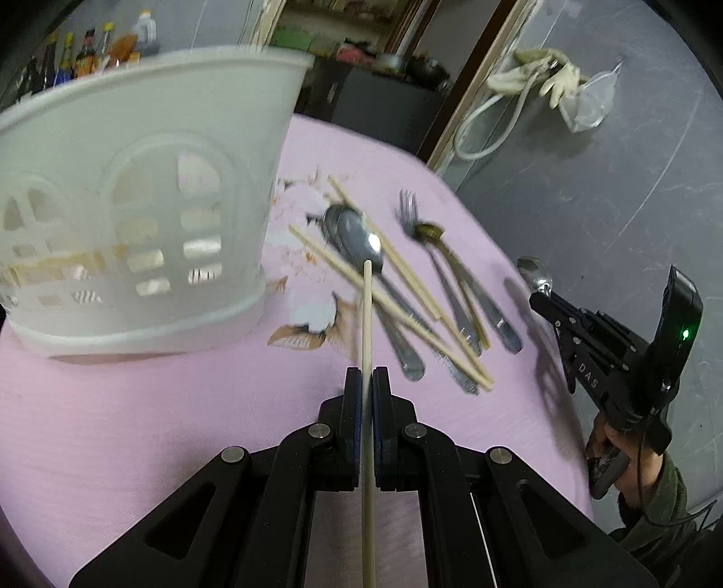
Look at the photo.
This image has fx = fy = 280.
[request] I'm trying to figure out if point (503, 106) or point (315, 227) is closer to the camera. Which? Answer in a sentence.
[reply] Looking at point (503, 106) and point (315, 227), what sits nearer the lens is point (315, 227).
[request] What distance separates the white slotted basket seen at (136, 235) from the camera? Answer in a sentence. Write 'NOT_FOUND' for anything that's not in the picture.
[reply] The camera depth at the white slotted basket seen at (136, 235) is 2.6 in.
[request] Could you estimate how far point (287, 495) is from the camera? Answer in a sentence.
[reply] Point (287, 495) is at a depth of 2.1 in.
